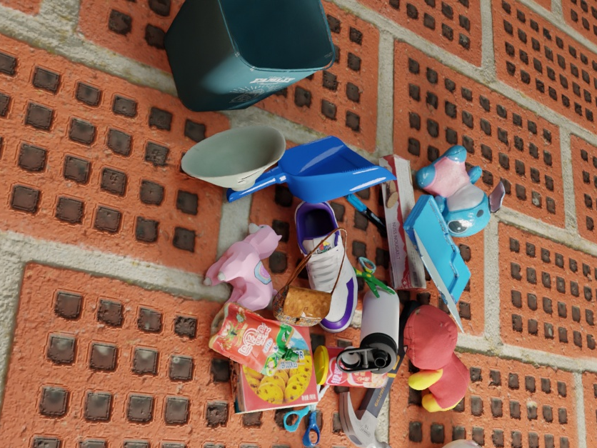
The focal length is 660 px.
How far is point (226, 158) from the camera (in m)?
1.034
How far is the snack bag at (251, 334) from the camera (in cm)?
102.6
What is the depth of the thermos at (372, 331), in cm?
114.8
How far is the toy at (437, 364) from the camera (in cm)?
124.2
